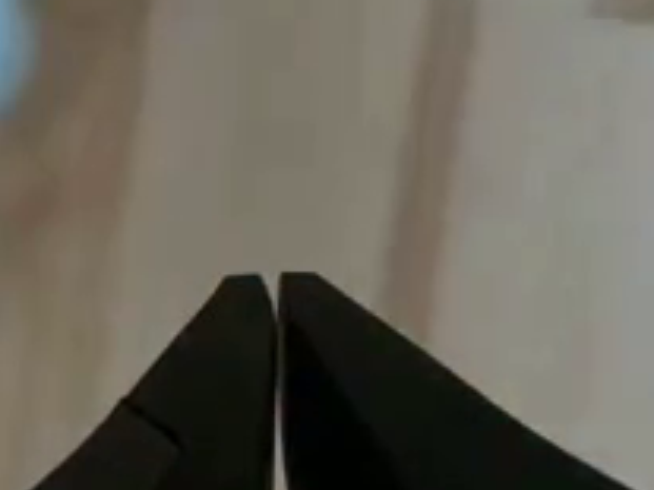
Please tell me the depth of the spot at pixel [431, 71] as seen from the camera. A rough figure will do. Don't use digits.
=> seventeen centimetres
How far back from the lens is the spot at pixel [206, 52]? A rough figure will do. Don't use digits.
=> sixteen centimetres
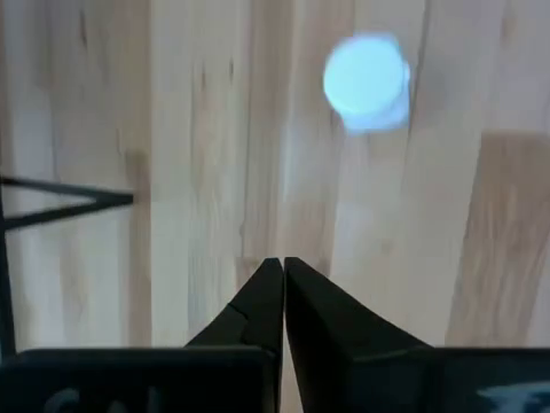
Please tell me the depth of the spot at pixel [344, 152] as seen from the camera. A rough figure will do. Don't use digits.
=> twenty-eight centimetres
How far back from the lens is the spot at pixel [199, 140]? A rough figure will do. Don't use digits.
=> thirty-two centimetres
